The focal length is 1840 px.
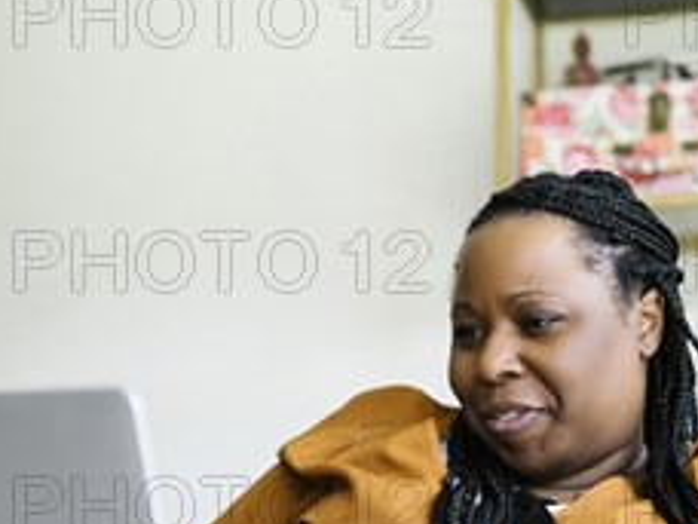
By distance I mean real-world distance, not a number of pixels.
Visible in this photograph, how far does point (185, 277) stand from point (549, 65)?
74 centimetres

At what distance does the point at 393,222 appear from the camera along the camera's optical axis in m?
3.15

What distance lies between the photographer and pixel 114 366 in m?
3.28

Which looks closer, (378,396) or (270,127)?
(378,396)

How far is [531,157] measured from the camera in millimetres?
2776

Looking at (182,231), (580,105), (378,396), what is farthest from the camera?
(182,231)

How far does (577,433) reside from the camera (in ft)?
6.03

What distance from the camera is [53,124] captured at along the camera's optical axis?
3398 mm

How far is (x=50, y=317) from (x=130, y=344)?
0.56 feet

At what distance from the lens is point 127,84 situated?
3364 millimetres

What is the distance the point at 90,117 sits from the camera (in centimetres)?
337

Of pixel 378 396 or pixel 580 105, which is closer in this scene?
pixel 378 396

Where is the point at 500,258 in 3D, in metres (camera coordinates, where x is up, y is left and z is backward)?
(0.00, -0.15, -1.86)

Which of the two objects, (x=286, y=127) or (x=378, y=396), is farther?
(x=286, y=127)

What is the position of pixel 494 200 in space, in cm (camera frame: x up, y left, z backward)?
(6, -15, -195)

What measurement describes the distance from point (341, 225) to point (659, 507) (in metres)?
1.47

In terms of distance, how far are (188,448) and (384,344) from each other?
1.33 feet

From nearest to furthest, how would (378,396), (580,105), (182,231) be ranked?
(378,396), (580,105), (182,231)

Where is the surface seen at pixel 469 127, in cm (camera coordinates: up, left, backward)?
(23, -20, -314)

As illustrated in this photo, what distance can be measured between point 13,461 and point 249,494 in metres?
0.77

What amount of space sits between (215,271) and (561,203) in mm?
1426

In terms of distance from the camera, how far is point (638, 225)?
1.94m

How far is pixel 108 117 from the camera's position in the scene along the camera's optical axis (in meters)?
3.36
